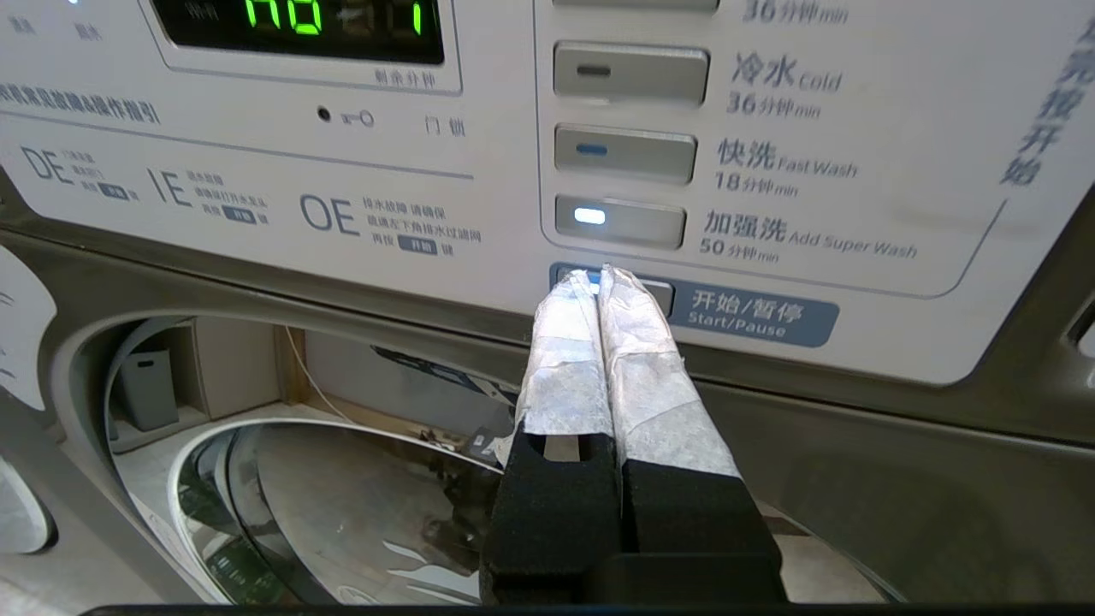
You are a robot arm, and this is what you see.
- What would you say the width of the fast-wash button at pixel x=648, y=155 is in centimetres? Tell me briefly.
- Probably around 1.0cm.
